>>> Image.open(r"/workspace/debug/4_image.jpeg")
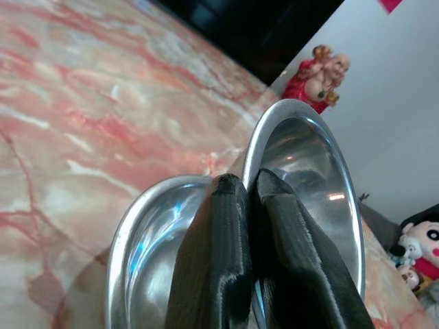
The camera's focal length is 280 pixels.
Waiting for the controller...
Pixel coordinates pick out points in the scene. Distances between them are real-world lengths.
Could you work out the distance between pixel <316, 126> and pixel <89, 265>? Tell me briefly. Going straight from pixel <316, 126> to pixel <89, 265> covers 14.7 cm.
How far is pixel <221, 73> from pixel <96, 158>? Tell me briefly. The Euclidean distance from pixel <221, 73> to pixel <96, 158> measures 52.1 cm.
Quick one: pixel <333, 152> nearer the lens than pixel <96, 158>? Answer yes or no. yes
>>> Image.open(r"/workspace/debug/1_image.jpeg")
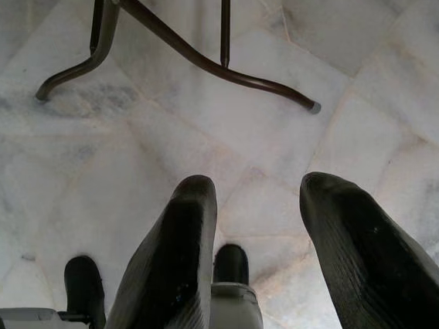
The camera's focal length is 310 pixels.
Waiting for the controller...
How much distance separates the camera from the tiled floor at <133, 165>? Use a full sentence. The distance between the lens and the tiled floor at <133, 165> is 70.8 cm.
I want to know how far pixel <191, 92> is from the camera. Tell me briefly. The image puts pixel <191, 92> at a depth of 73.0 cm.
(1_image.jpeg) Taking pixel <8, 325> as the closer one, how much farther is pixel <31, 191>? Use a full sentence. Taking pixel <8, 325> as the reference, pixel <31, 191> is farther away by 33.4 cm.
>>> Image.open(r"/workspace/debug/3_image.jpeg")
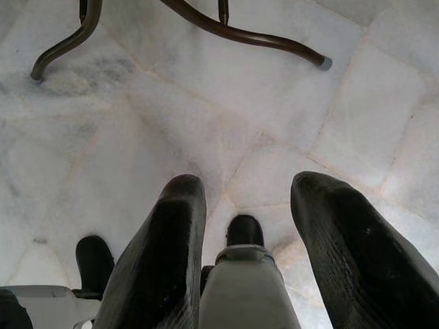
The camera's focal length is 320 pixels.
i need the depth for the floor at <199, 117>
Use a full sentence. From the lens, the floor at <199, 117> is about 68.3 cm away.
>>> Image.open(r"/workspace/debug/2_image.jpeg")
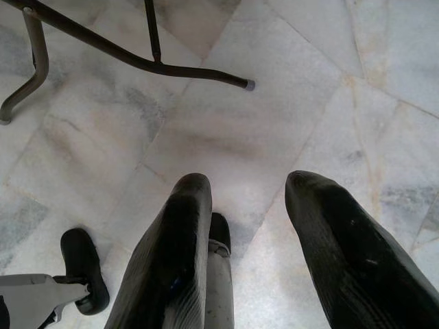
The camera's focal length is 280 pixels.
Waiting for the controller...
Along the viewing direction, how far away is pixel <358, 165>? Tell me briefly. Looking through the camera, pixel <358, 165> is about 67.1 cm away.
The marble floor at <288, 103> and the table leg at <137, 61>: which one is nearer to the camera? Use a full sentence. The marble floor at <288, 103> and the table leg at <137, 61> differ in depth, and the closer of them is the table leg.
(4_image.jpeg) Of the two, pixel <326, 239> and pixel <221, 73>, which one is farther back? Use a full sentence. Of pixel <326, 239> and pixel <221, 73>, the one farther from the camera is pixel <221, 73>.
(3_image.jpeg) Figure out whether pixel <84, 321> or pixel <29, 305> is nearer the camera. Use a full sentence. Pixel <29, 305> and pixel <84, 321> differ in depth, and the closer of them is pixel <29, 305>.
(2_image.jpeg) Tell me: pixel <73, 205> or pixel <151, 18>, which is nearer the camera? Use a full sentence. In the comparison between pixel <73, 205> and pixel <151, 18>, the closer to the camera is pixel <151, 18>.
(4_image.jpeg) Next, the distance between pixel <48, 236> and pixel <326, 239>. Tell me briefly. The distance separating pixel <48, 236> and pixel <326, 239> is roughly 15.2 cm.
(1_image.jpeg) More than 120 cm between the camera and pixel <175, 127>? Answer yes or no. no
